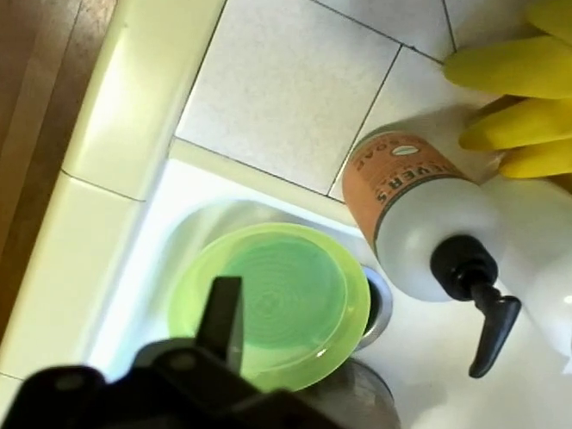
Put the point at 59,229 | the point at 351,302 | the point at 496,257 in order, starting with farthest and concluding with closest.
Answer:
the point at 351,302 → the point at 59,229 → the point at 496,257

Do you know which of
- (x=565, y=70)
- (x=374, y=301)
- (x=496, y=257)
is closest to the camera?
(x=496, y=257)

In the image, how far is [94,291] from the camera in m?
0.418

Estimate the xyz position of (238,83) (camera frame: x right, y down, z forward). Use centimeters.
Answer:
(-2.9, -7.9, 38.6)

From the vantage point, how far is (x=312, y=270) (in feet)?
1.898

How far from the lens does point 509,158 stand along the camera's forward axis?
0.399 m

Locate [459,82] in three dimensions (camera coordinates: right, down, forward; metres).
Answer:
(0.105, -0.080, 0.386)

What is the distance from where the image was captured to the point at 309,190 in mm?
422

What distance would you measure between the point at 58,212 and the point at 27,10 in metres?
0.921

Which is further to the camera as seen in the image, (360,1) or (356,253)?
(356,253)

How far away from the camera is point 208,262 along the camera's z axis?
0.557 metres

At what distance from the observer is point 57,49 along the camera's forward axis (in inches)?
47.41

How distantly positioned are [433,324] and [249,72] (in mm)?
342

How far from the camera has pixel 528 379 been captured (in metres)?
0.596

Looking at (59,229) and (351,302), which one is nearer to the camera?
(59,229)

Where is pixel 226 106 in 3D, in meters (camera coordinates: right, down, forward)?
(-0.036, -0.066, 0.390)

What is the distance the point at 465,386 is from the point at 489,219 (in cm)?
36.9

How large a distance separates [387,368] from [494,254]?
0.366m

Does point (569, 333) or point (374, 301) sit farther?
point (374, 301)

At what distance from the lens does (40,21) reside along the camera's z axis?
118.1cm

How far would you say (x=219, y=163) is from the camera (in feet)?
1.335

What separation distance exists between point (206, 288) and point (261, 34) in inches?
10.43

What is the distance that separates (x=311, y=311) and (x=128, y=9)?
13.17 inches
